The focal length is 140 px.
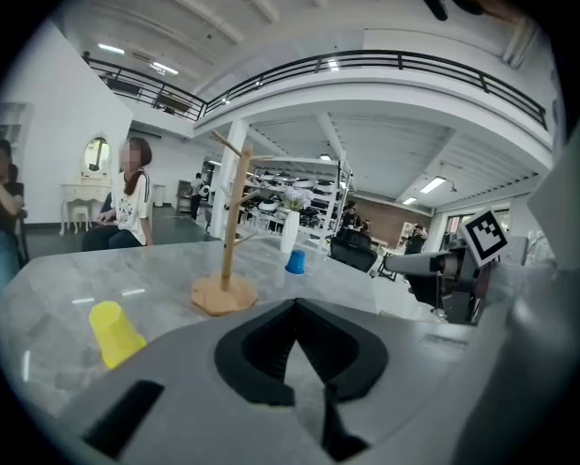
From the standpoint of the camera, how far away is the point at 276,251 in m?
0.695

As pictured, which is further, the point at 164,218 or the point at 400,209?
the point at 400,209

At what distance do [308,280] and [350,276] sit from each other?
0.236 m

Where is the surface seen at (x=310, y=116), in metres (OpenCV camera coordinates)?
(0.366, -2.133, 2.137)

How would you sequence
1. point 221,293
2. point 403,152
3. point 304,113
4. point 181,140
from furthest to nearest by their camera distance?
1. point 181,140
2. point 403,152
3. point 304,113
4. point 221,293

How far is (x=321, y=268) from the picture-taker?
619 mm

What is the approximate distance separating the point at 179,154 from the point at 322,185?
525.3 centimetres

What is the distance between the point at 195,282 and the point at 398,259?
420 mm

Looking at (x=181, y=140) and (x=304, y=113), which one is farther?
(x=181, y=140)

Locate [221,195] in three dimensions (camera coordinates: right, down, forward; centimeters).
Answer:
(-127.7, -68.6, 246.2)

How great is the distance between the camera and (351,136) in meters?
2.402

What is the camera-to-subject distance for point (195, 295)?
0.860ft

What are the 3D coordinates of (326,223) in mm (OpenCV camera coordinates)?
(413, -107, 1583)

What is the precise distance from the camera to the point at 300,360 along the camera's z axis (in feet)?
0.632

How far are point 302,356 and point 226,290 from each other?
216 mm

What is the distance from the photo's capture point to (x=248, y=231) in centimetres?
258.6

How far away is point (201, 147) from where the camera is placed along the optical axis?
4400 mm

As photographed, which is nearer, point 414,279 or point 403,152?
point 414,279

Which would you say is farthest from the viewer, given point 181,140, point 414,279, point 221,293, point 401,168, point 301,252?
point 181,140

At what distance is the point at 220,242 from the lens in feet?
2.025

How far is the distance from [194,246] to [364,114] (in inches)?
105.26

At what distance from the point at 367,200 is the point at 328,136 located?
3.059m

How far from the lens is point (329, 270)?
24.32 inches
